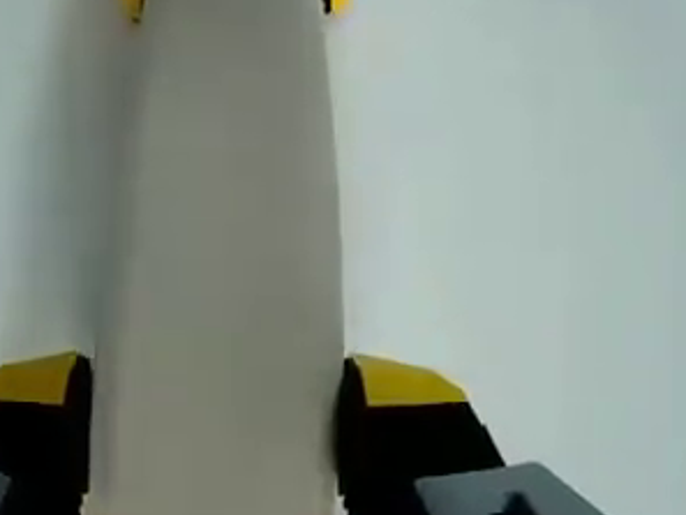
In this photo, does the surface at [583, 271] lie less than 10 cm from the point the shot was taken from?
nope
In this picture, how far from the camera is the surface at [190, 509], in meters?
The camera is 0.085 m from the surface at [190, 509].
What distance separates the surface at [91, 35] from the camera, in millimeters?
I'd estimate 145 mm.
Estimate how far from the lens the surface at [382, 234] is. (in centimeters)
Estimated at 15.6 cm.
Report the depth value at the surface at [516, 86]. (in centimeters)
About 18.5 cm.
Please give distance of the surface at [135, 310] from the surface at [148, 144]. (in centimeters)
I'd say 3.9 cm.
